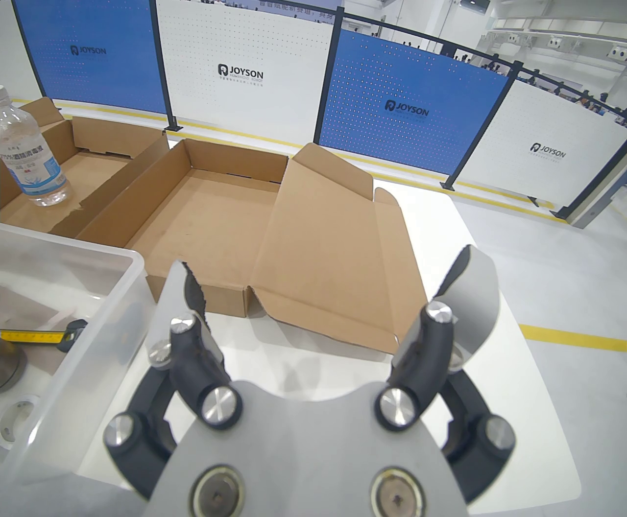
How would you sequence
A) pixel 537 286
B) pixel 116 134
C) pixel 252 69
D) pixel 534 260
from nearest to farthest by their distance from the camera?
pixel 116 134 → pixel 537 286 → pixel 534 260 → pixel 252 69

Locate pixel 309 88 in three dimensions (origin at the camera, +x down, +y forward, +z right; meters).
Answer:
(-1.436, 2.045, -0.024)

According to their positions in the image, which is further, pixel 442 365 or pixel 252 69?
pixel 252 69

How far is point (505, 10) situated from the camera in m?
2.415

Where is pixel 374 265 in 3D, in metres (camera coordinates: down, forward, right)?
(0.026, 0.379, 0.100)

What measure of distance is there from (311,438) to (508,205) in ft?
10.082

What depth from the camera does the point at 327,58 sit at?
6.139 ft

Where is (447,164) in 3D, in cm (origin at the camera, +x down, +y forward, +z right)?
(-87.4, 236.1, 138.5)

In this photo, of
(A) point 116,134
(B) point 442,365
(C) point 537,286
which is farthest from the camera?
(C) point 537,286

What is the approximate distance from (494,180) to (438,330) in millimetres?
3056

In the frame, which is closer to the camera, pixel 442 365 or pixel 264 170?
pixel 442 365

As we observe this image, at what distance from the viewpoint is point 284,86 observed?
2.054 metres

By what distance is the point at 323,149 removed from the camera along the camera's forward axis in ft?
1.568

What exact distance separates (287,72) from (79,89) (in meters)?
2.233

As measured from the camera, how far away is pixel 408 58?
70.49 inches

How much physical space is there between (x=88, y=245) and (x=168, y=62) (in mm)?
2669

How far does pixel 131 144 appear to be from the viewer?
46.6 cm

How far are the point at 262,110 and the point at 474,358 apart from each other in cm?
253.0

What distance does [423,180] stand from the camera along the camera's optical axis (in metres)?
2.425

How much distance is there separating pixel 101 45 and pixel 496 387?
3.393 m

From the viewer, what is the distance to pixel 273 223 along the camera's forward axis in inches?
12.96

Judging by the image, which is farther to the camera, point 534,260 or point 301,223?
point 534,260

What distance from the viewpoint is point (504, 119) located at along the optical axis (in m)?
1.973
